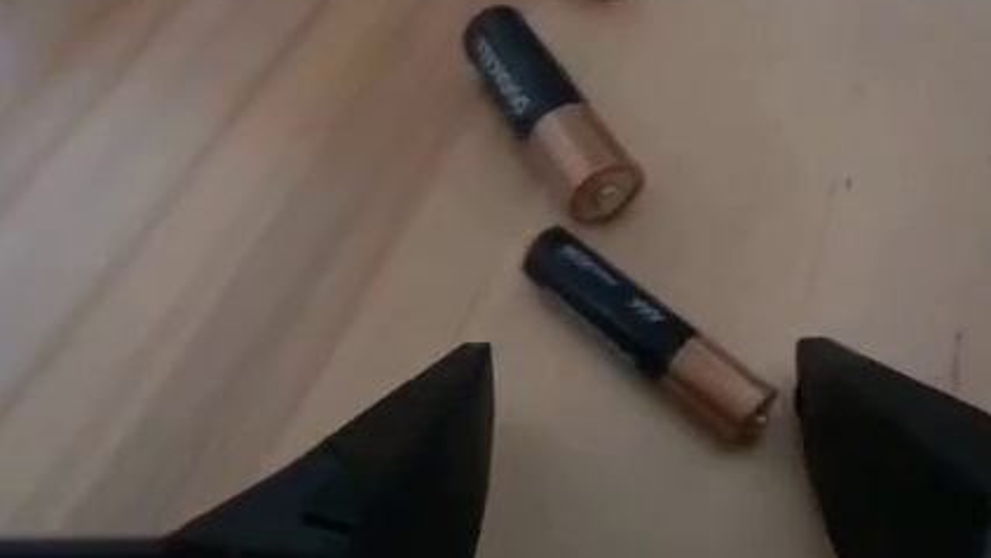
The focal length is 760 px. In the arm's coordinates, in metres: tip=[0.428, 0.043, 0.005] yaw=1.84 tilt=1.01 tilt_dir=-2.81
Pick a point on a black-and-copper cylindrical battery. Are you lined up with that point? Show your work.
Black-and-copper cylindrical battery: pixel (647, 331)
Where the gripper would land, going straight down: (634, 377)
Error right in the picture ≈ 0.001 m
Error up in the picture ≈ 0.005 m
Picture right, in the arm's axes = (cos(yaw), sin(yaw)) = (cos(1.84), sin(1.84)) = (-0.266, 0.964)
Picture up, in the arm's axes = (-sin(yaw), cos(yaw)) = (-0.964, -0.266)
Move = error right * picture right + error up * picture up = 0.001 * (-0.266, 0.964) + 0.005 * (-0.964, -0.266) = (-0.005, 0.000) m
Goal = tip + move = (0.428, 0.043) + (-0.005, 0.000) = (0.423, 0.043) m
Length of the move = sqrt((-0.005)^2 + 0.000^2) = 0.005 m
Lined up (within 0.02 m)? 0.005 < 0.02, so yes
